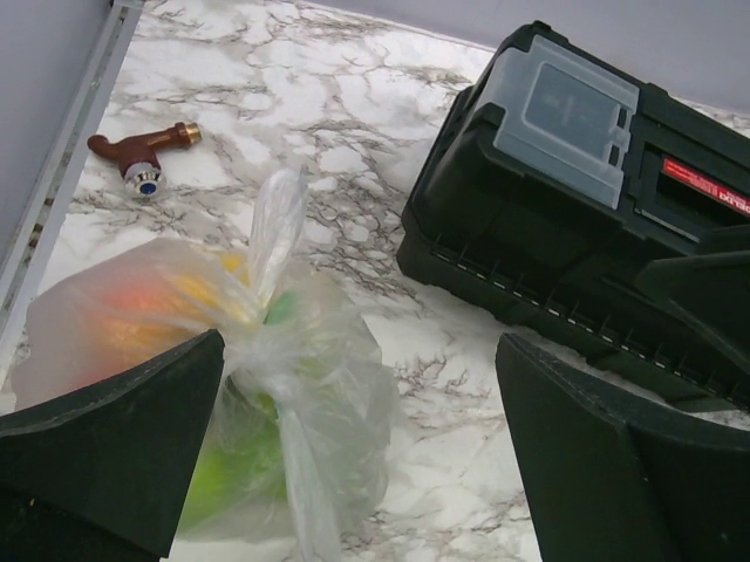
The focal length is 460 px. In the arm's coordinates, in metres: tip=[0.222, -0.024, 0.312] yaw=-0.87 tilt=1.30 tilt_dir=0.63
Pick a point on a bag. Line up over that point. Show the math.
Bag: pixel (293, 453)
Where the gripper would land: (313, 411)
Gap right in the picture ≈ -0.009 m
Gap up in the picture ≈ -0.023 m
Picture right, in the arm's axes = (cos(yaw), sin(yaw)) = (cos(-0.87), sin(-0.87)) = (0.645, -0.764)
Picture up, in the arm's axes = (-sin(yaw), cos(yaw)) = (0.764, 0.645)
Move = gap right · picture right + gap up · picture up = -0.009 · (0.645, -0.764) + (-0.023) · (0.764, 0.645) = (-0.023, -0.008) m
New position = tip + move = (0.222, -0.024) + (-0.023, -0.008) = (0.199, -0.032) m
Distance to move = √((-0.023)² + (-0.008)²) = 0.024 m
Lined up before the move (within 0.02 m)? 0.024 ≥ 0.02, so no
